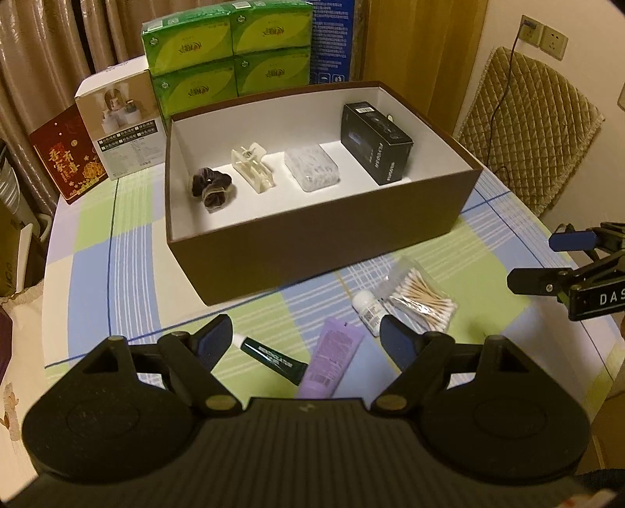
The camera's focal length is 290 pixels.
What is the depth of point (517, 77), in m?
0.59
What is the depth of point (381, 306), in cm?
29.2
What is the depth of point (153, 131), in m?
0.41
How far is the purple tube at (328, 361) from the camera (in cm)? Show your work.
Actual span ≈ 3.7 cm
Edges: (311, 355), (347, 369)
Span in pixels = √((347 - 311)² + (369 - 355)²) = 39 px
Distance = focal length × actual span / span in pixels = 290 × 3.7 / 39 = 27.5 cm
